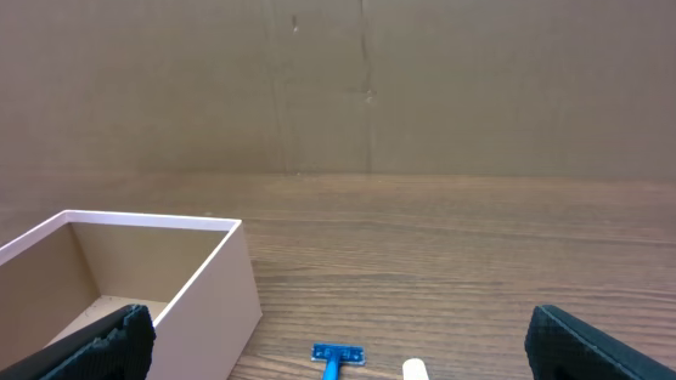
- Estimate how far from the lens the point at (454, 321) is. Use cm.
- about 35.0 centimetres
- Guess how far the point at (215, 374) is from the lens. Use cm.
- about 29.5 centimetres
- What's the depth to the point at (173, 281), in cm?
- about 38.0 centimetres
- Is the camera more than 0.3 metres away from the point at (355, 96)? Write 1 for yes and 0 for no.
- 1
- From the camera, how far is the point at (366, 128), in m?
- about 0.623 metres
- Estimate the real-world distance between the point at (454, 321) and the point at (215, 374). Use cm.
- about 20.3 centimetres
